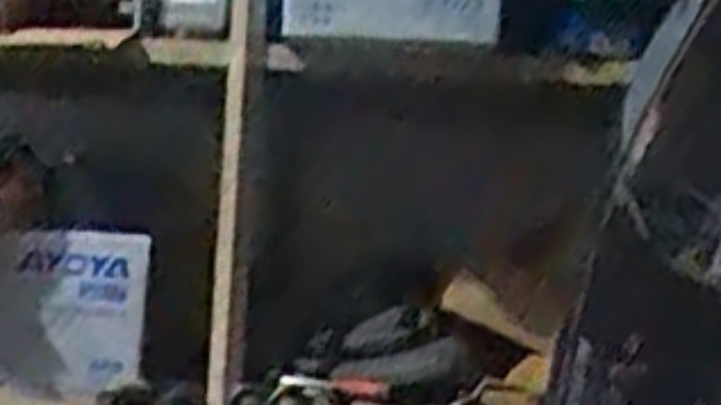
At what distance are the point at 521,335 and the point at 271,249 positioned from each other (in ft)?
1.115

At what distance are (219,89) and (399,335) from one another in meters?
0.360

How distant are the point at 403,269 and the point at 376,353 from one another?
109 millimetres

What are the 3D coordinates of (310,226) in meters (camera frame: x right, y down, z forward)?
(-0.062, 0.029, 1.710)

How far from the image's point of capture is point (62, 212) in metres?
1.663

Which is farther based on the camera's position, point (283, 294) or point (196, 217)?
point (283, 294)

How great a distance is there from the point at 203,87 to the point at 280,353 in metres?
0.388

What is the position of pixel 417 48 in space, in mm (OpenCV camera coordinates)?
(61, -165, 1491)

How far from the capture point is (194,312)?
1.539 m

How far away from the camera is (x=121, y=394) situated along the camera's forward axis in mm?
1510

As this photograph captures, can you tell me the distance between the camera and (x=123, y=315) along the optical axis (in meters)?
1.550

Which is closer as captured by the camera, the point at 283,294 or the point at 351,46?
the point at 351,46

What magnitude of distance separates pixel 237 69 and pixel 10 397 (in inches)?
17.60

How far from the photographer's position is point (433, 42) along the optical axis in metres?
1.488

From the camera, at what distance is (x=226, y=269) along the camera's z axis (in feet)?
5.014

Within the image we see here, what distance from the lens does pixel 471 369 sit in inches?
63.24

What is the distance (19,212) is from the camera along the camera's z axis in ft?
5.290

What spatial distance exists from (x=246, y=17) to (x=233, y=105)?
0.104m

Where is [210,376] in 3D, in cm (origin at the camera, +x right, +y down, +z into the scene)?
(-16.4, 19.0, 152.1)

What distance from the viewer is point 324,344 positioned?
1723 mm
